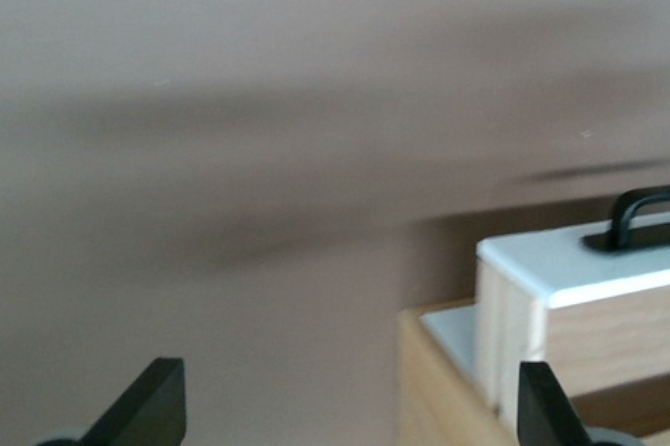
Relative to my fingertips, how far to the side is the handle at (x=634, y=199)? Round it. Roughly 0.17 meters to the right.
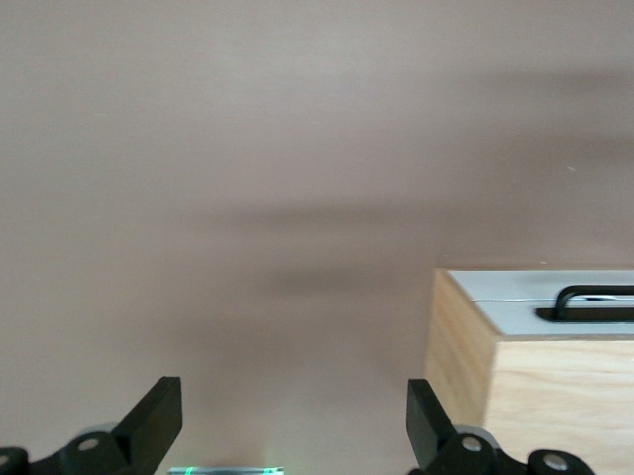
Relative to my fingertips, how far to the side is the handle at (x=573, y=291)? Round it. Roughly 0.29 meters to the right.
